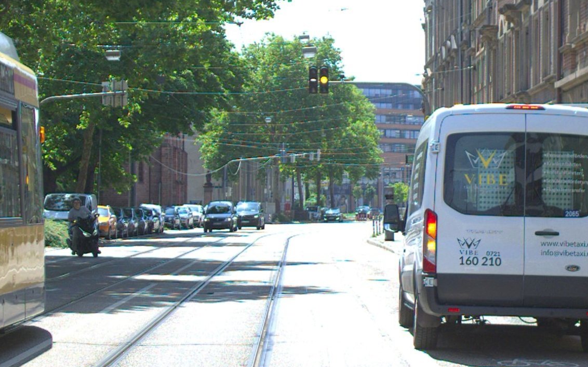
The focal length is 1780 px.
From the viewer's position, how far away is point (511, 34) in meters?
56.3

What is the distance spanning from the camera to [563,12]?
1756 inches

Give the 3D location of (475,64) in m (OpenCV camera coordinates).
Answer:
(7.08, -4.64, 69.66)

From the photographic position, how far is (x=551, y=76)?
47498mm

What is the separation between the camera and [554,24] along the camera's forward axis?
153 ft

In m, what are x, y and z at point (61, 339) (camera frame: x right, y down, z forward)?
(-2.57, 1.71, 19.61)

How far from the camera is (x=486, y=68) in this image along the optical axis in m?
63.1

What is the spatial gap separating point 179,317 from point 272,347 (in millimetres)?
5130

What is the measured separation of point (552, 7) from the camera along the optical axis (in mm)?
47534

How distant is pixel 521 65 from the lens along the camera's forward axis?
53971 millimetres

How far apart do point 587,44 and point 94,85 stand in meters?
32.9

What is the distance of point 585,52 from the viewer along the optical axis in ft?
135

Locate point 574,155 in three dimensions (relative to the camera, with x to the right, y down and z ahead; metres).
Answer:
(2.78, -0.27, 17.63)

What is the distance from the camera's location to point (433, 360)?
682 inches
